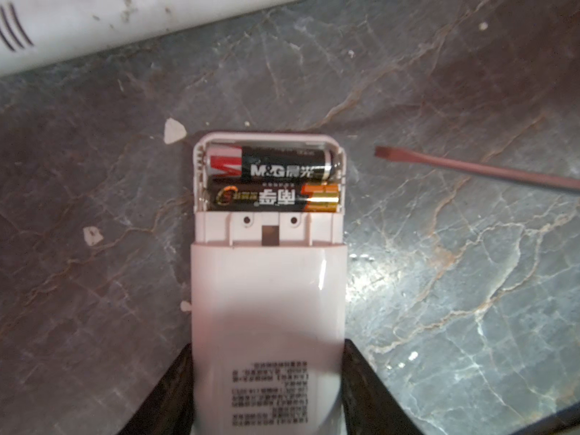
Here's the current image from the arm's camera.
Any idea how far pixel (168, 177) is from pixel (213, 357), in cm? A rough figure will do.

About 6 cm

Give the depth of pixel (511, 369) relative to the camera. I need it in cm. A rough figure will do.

About 12 cm

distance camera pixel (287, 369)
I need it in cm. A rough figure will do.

About 8 cm

